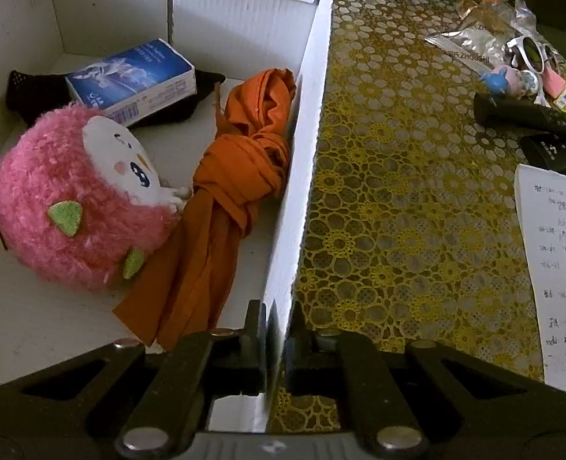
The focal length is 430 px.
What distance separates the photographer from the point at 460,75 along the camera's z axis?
373 mm

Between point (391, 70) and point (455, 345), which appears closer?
point (455, 345)

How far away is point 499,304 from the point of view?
0.261 meters

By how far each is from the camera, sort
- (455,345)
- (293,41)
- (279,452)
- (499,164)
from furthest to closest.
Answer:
(499,164)
(293,41)
(455,345)
(279,452)

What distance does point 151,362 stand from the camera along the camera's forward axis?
3.36 inches

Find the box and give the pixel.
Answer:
(312, 112)

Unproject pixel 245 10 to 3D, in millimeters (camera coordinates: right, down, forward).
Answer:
(-25, -146, 261)

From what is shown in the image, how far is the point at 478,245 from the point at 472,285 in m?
0.033

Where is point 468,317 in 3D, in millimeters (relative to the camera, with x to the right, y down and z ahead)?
(118, 57, 254)

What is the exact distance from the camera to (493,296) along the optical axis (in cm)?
26.4

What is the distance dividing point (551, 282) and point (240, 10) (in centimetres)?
29.5

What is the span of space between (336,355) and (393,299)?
174mm

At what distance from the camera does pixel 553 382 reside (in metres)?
0.238

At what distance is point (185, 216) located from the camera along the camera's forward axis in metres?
0.223

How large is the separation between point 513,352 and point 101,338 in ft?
0.821

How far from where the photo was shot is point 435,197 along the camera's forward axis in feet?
0.968

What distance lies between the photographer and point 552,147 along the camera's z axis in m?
0.323

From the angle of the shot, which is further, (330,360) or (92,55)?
(92,55)
